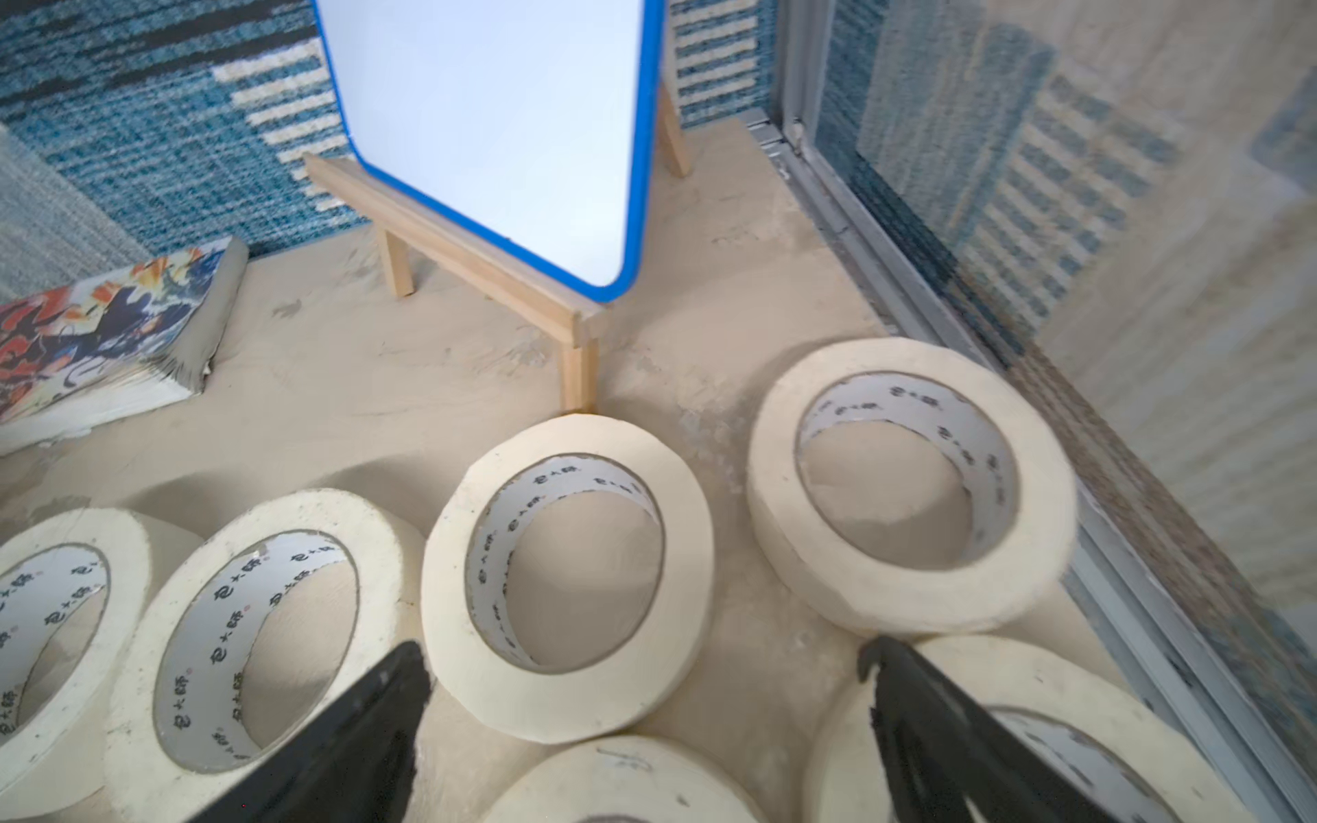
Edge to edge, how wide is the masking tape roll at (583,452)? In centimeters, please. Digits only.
11.4
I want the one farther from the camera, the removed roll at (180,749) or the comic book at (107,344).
comic book
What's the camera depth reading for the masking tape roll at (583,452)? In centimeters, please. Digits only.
20.3
